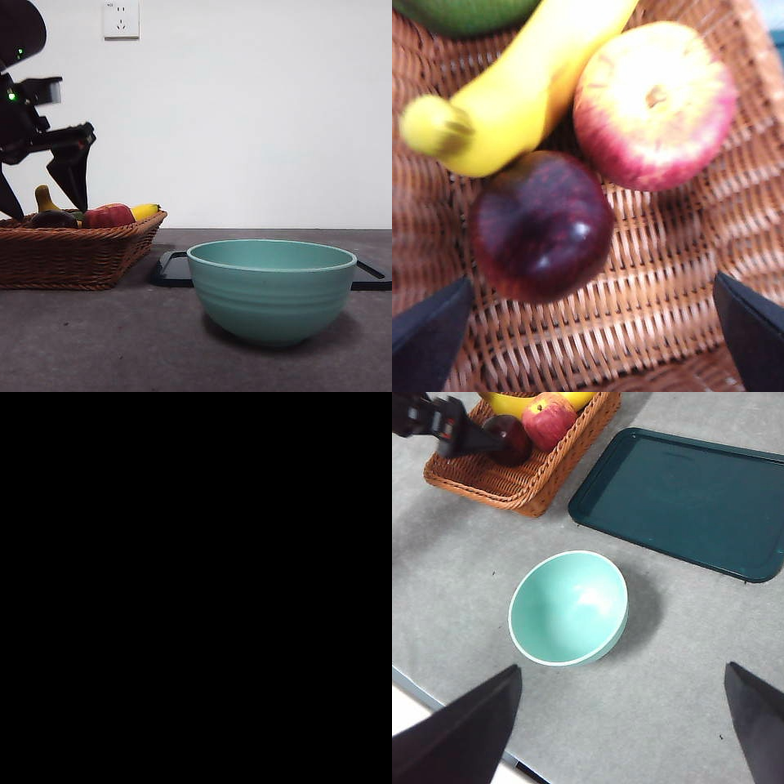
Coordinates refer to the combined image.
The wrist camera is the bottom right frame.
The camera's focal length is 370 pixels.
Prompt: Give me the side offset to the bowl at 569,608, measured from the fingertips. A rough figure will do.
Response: Around 0.06 metres to the left.

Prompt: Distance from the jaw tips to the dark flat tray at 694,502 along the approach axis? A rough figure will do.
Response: Close to 0.33 metres.

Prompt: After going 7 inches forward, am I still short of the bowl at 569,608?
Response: Yes.

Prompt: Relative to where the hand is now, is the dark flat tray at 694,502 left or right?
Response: The dark flat tray at 694,502? right.

